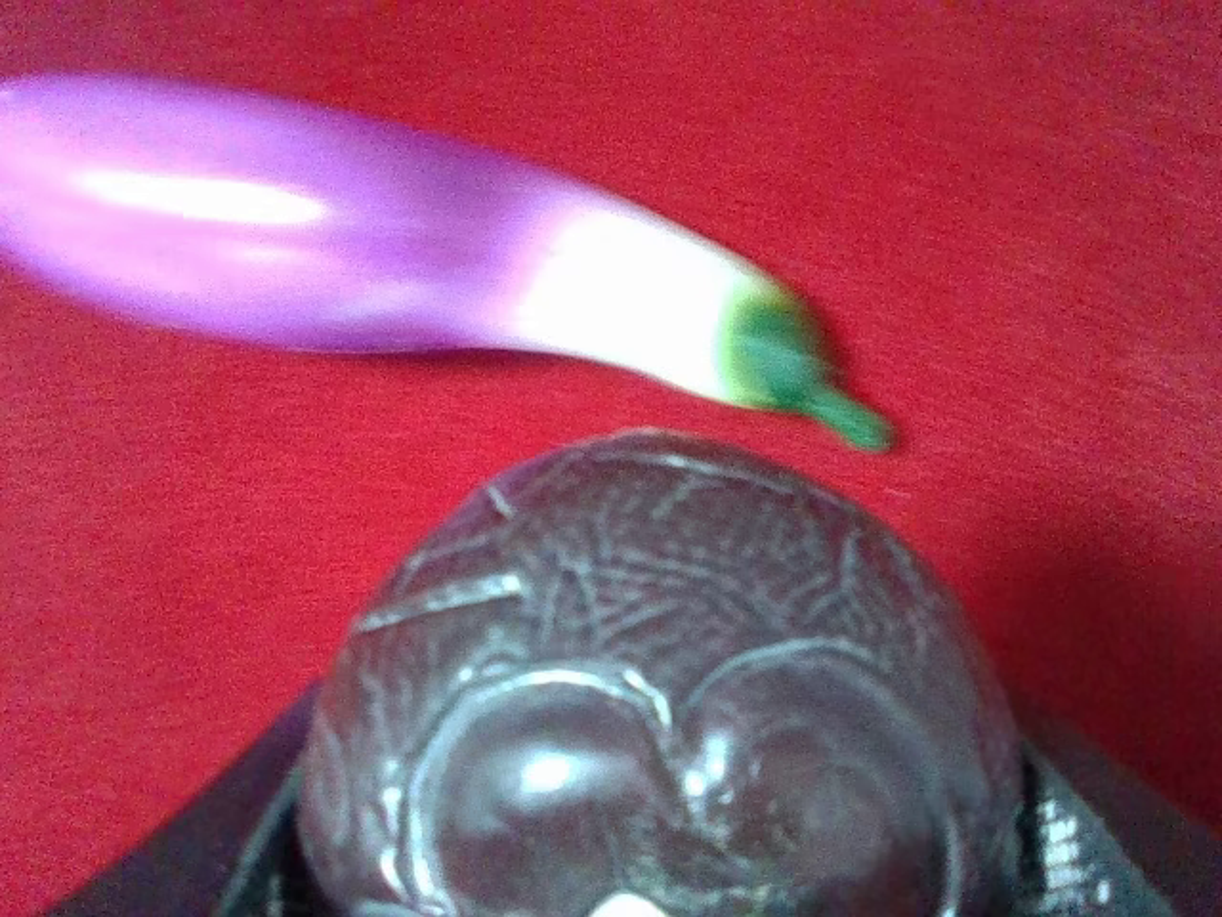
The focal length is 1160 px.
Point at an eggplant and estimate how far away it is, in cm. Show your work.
Position in the image: (382, 247)
Endpoints: (430, 348), (466, 146)
Span in pixels = √((466 - 430)² + (348 - 146)²) = 205 px
Actual span ≈ 4.1 cm
Depth = focal length · actual span / span in pixels = 1160 · 4.1 / 205 = 23.2 cm
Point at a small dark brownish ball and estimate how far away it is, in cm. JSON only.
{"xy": [648, 707], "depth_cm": 7.8}
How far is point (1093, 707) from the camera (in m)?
0.277
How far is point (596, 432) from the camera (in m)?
0.275
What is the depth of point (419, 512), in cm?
28.2
